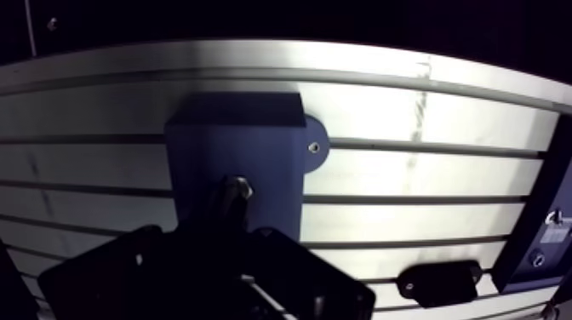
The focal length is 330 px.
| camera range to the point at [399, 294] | 12 in |
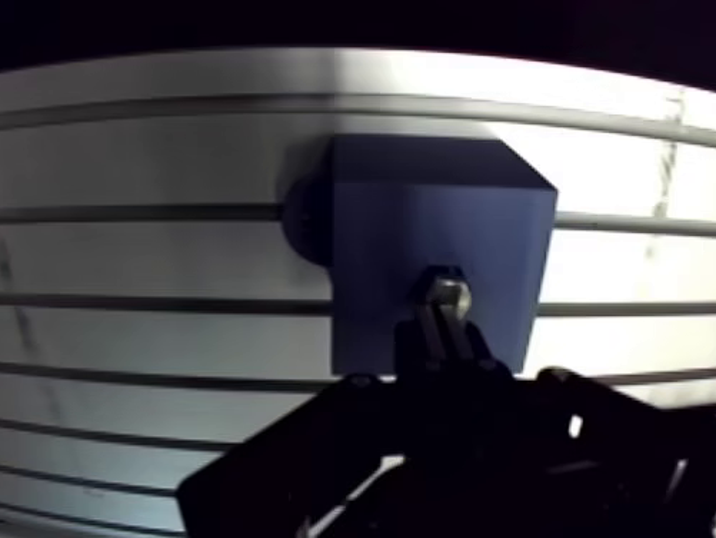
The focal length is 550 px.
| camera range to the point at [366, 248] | 7 in |
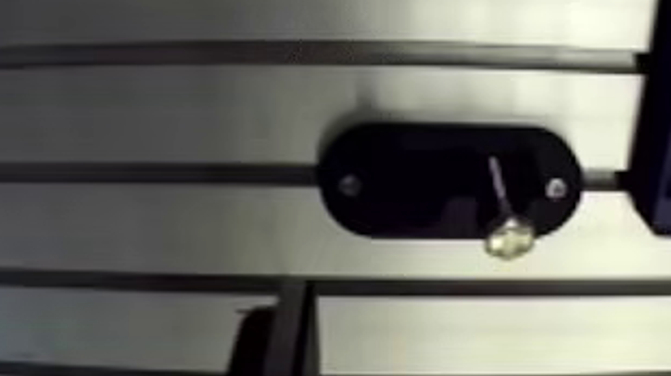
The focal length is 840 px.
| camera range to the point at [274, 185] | 13 in |
